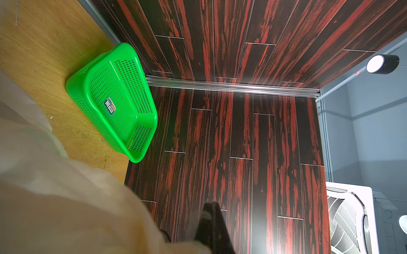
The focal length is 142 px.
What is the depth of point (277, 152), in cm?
71.8
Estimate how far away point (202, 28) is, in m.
0.468
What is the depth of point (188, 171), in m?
0.705
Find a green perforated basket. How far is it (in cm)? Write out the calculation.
Position in the image: (114, 103)
Edges: (95, 126), (148, 87)
Size in the image = √((148 - 95)² + (126 - 87)²) = 66 px
True size ≈ 23.9 cm
Distance from the camera = focal length · true size / size in the image = 142 · 23.9 / 66 = 51.4 cm
